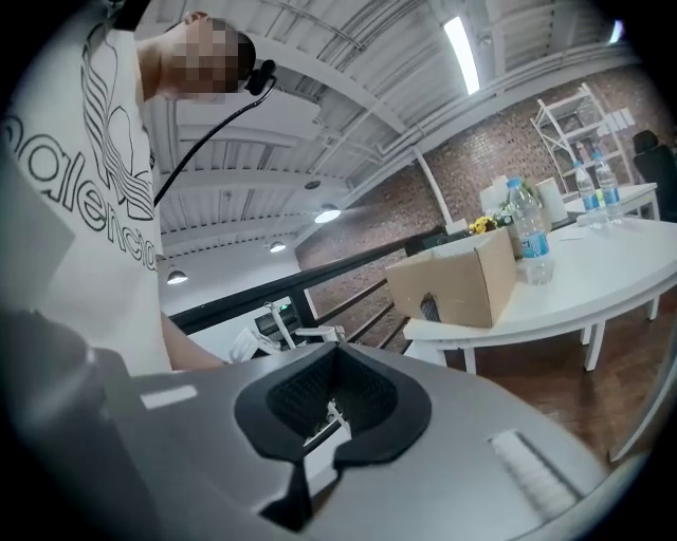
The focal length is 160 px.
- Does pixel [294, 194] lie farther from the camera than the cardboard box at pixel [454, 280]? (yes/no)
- yes
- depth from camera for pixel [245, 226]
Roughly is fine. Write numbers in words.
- three hundred forty centimetres
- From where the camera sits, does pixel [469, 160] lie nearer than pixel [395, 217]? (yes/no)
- yes
